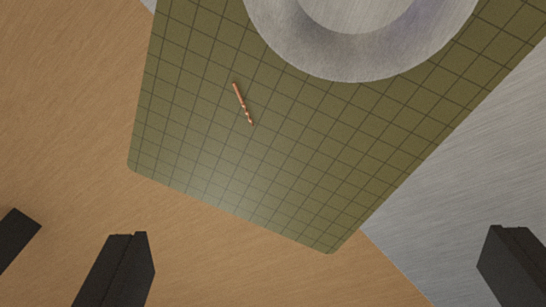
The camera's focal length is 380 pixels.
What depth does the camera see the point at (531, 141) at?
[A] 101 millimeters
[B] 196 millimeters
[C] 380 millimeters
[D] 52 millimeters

C

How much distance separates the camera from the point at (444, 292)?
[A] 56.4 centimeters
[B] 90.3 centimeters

A

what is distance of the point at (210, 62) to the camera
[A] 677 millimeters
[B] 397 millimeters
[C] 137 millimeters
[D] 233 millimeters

B

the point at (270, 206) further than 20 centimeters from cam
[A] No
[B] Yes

B

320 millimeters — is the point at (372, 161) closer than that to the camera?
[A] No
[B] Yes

A

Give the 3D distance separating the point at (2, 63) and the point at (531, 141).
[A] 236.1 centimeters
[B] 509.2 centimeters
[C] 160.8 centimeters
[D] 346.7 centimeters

C

